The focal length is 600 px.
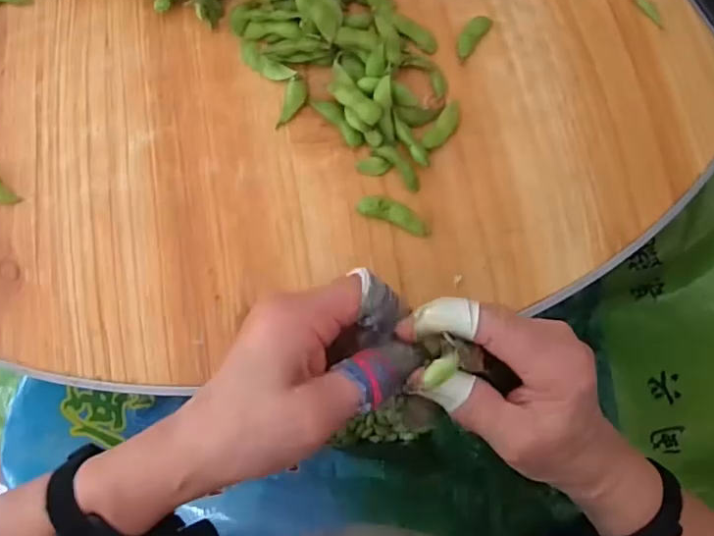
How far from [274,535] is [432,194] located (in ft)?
0.727

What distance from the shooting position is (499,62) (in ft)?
1.244

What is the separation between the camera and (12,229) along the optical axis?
1.138 feet

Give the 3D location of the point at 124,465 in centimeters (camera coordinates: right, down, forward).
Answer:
(-10.4, 9.2, 25.1)

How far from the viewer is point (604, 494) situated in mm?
289

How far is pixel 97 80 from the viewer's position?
1.201 feet

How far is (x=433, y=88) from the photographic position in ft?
1.218

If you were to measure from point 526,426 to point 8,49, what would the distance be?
0.418 metres

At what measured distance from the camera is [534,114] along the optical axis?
1.234ft

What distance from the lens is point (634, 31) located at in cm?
38.7

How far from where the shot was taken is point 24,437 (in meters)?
0.407

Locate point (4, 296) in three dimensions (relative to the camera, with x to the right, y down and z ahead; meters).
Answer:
(-0.226, 0.021, 0.341)

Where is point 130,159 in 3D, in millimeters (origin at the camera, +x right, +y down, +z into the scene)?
(-143, -69, 358)

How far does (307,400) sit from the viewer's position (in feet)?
0.797
